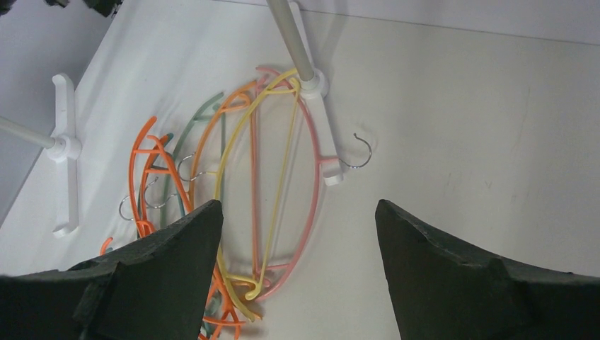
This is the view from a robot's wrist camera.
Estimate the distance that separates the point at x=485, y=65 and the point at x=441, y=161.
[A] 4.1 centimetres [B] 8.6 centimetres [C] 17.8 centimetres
[C] 17.8 centimetres
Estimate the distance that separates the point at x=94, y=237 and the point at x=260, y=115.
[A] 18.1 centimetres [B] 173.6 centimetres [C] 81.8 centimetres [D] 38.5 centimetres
[D] 38.5 centimetres
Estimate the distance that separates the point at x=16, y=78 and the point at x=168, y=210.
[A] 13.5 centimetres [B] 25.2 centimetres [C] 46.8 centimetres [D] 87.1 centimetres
[C] 46.8 centimetres
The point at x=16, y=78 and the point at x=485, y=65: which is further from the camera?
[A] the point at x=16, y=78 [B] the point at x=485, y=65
[A] the point at x=16, y=78
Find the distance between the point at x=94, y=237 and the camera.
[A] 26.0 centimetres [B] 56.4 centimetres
[B] 56.4 centimetres
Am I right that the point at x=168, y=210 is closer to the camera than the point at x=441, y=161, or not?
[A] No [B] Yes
[A] No
